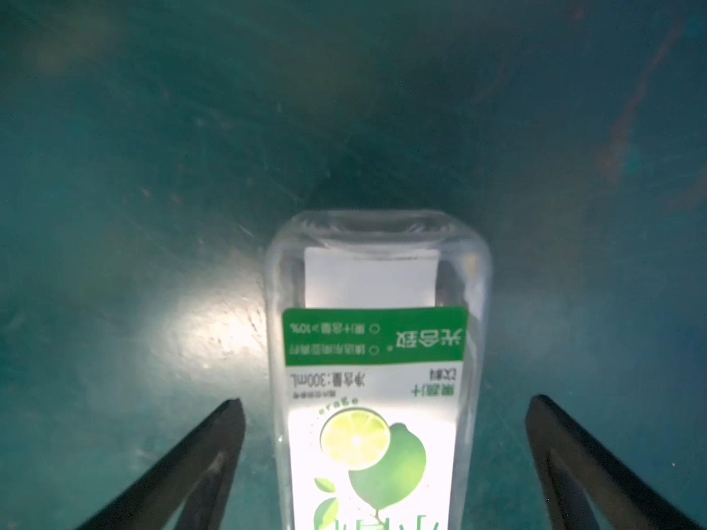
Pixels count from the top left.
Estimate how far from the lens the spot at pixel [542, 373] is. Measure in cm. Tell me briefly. The spot at pixel [542, 373] has a depth from the camera of 13.9 cm.
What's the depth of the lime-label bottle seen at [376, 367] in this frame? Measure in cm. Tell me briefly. The estimated depth of the lime-label bottle seen at [376, 367] from the camera is 8.9 cm.
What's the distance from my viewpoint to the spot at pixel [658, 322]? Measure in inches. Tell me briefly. Relative to the camera, the spot at pixel [658, 322] sits at a depth of 5.1 in.
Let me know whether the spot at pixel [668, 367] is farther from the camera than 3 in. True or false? True.
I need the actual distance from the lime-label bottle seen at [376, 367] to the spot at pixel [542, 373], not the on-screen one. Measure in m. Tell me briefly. Straight-line distance, the lime-label bottle seen at [376, 367] to the spot at pixel [542, 373]: 0.100 m.
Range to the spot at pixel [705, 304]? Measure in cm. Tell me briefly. Along the camera's viewing axis, the spot at pixel [705, 304] is 12.7 cm out.
